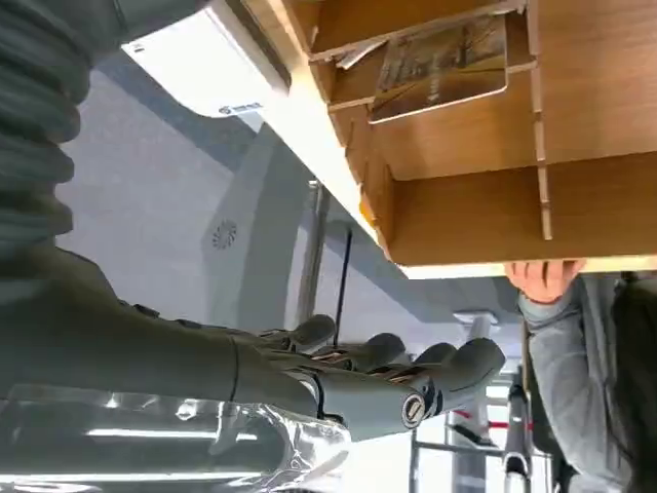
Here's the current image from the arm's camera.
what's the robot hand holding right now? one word nothing
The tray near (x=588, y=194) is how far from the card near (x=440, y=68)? 0.127 m.
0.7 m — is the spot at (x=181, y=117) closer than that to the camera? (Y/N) N.
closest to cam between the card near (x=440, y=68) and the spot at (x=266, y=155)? The card near (x=440, y=68).
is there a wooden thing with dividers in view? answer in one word yes
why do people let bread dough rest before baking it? resting gives the yeast time to make gas so the dough rises and the bread comes out lighter.
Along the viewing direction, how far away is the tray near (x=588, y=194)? 0.240 m.
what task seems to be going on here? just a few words someone holding a wooden organizer near a robot hand
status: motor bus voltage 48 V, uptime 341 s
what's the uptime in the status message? the uptime is 341 s.
